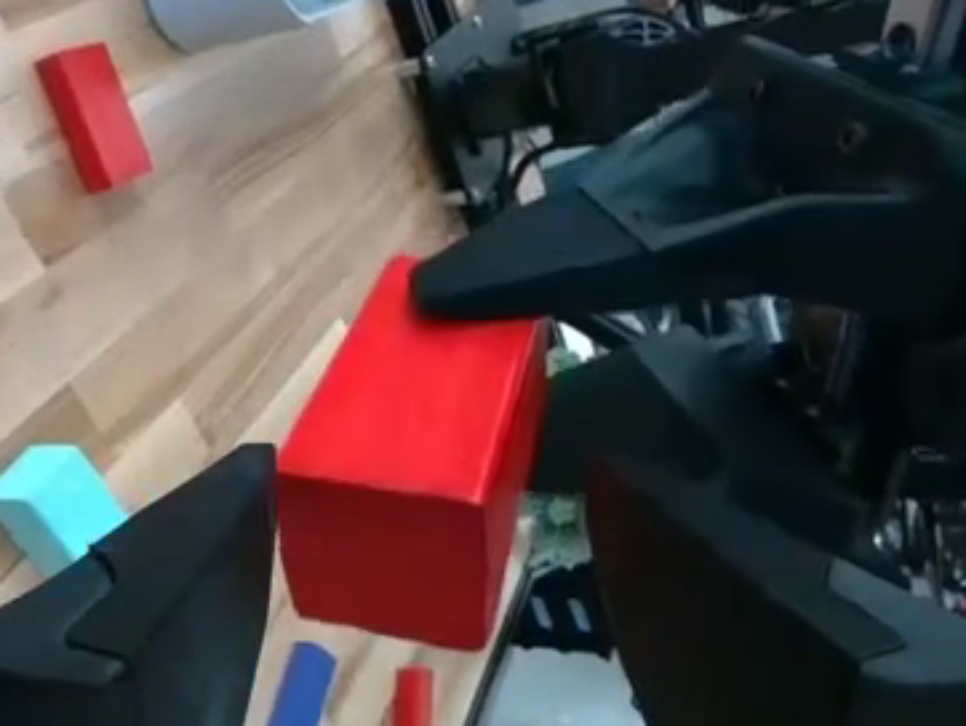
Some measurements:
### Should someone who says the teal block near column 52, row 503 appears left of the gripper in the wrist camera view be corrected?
No

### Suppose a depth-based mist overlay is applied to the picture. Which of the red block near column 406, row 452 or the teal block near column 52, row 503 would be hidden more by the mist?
The teal block

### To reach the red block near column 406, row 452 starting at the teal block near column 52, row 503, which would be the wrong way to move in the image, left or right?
Left

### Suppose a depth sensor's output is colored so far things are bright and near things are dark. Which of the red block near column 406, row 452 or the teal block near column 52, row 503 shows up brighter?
The teal block

